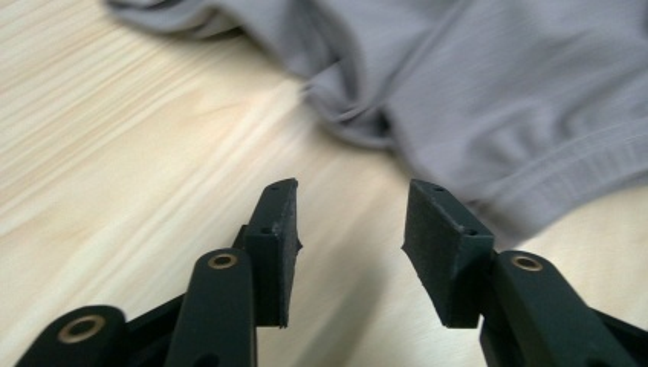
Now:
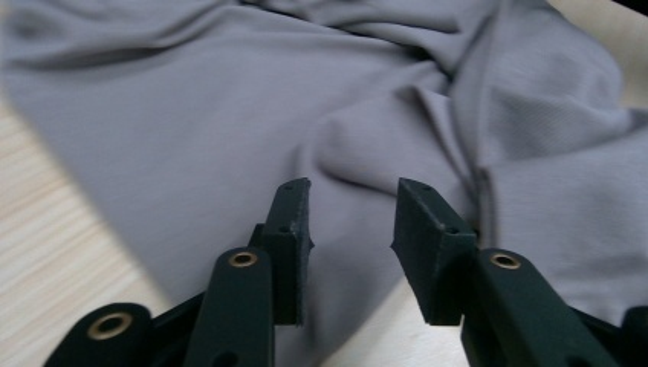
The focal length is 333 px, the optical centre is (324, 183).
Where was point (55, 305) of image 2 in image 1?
[100, 126]
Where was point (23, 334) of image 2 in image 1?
[80, 145]
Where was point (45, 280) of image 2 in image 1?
[88, 110]
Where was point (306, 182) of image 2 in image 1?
on the gripper
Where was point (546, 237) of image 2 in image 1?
[525, 57]
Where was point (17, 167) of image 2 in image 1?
[49, 31]
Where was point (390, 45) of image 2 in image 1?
out of view
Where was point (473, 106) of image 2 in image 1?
out of view
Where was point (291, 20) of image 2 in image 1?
out of view
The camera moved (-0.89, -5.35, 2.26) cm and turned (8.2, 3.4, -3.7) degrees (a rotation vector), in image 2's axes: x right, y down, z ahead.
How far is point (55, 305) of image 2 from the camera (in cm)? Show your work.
In image 1: (100, 126)
Lens distortion: small
With the camera's turn undone = (100, 126) rotated by (-8.2, -3.4, 3.7) degrees = (77, 158)
Shift in y = 158 - 305 = -147 px
Pixels from centre = 158 - 183 = -25 px
Depth = (focal length * move down - pixels from centre * move ahead) / shift = (333 * (-5.35) - (-25) * 2.26) / (-147) = (-1781.55 - (-56.5)) / (-147) = -1725.05 / (-147) = 11.7 cm
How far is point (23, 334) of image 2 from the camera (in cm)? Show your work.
In image 1: (80, 145)
Lens distortion: small
With the camera's turn undone = (80, 145) rotated by (-8.2, -3.4, 3.7) degrees = (52, 175)
Shift in y = 175 - 334 = -159 px
Pixels from centre = 175 - 183 = -8 px
Depth = (focal length * move down - pixels from centre * move ahead) / shift = (333 * (-5.35) - (-8) * 2.26) / (-159) = (-1781.55 - (-18.08)) / (-159) = -1763.47 / (-159) = 11.1 cm
